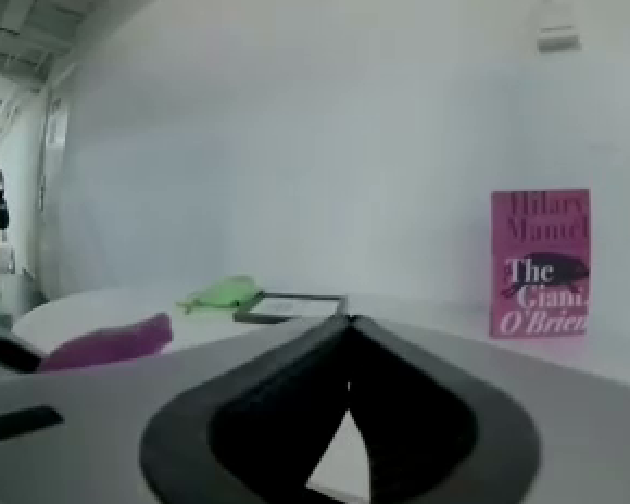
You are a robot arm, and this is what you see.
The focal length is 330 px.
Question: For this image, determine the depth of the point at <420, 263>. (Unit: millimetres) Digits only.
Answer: 689

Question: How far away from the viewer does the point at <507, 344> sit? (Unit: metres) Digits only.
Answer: 0.461

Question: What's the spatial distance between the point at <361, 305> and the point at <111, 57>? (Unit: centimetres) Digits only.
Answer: 198.3

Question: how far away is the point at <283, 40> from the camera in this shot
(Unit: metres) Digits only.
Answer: 0.840

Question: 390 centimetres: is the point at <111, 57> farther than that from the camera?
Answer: no

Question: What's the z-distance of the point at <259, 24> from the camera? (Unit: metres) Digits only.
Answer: 0.891

